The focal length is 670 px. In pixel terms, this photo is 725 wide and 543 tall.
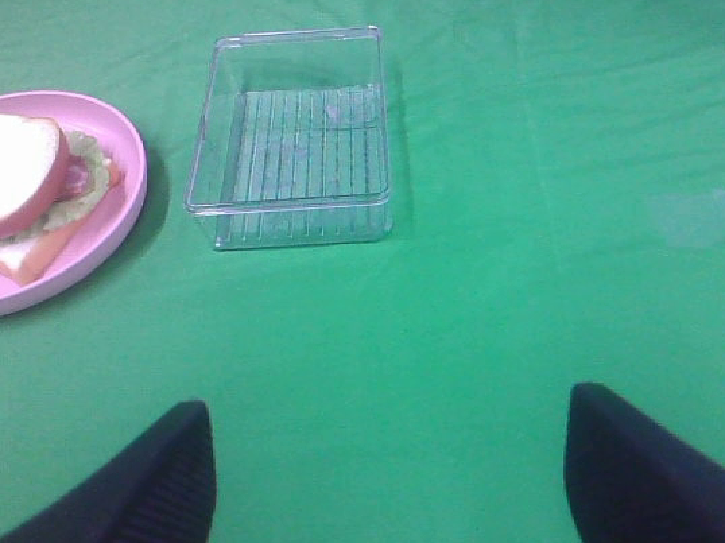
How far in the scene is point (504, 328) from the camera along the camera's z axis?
408 mm

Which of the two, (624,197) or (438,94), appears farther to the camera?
(438,94)

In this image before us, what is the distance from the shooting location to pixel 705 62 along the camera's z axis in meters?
0.555

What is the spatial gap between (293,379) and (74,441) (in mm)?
124

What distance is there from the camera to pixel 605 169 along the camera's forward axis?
48.6cm

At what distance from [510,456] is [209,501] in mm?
269

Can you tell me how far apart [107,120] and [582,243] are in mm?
359

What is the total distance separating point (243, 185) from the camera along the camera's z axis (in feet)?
1.633

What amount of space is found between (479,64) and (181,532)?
532 millimetres

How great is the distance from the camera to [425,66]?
574 mm

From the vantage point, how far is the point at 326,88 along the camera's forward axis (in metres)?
0.564

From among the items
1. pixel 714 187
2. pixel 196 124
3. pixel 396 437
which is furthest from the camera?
pixel 196 124

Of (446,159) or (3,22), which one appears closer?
(446,159)

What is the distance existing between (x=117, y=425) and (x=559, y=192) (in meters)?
0.325

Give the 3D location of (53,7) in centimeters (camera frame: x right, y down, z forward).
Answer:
(-29.9, -25.6, 66.3)

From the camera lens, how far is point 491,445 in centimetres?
36.2

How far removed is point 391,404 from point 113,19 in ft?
1.574

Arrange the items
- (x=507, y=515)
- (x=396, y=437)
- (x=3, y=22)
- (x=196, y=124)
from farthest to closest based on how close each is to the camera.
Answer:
(x=3, y=22) > (x=196, y=124) > (x=396, y=437) > (x=507, y=515)

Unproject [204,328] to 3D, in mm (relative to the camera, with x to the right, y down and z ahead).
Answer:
(-99, 35, 423)

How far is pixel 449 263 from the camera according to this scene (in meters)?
0.441

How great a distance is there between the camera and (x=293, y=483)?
1.174ft

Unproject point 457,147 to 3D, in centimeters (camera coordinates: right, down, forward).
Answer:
(7.2, -9.4, 51.0)
